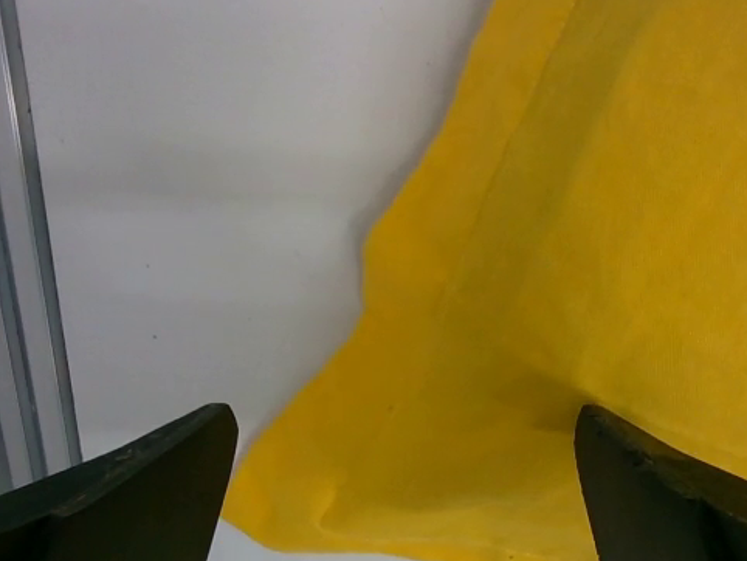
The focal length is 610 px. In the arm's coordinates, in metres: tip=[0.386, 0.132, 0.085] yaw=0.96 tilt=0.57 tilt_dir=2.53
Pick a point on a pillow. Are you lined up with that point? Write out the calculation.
Pillow: at (654, 222)
Spot straight below the gripper: (408, 346)
Error right in the image: about 0.071 m
Error up in the image: about 0.043 m
Image right, in the arm's axes = (cos(yaw), sin(yaw)) = (cos(0.96), sin(0.96)) = (0.574, 0.819)
Image up, in the arm's axes = (-sin(yaw), cos(yaw)) = (-0.819, 0.574)
Move = error right * image right + error up * image up = 0.071 * (0.574, 0.819) + 0.043 * (-0.819, 0.574) = (0.006, 0.083) m
New position = tip + move = (0.386, 0.132) + (0.006, 0.083) = (0.392, 0.215) m
Length of the move = sqrt(0.006^2 + 0.083^2) = 0.083 m
Lined up (within 0.02 m)? 0.083 >= 0.02, so no
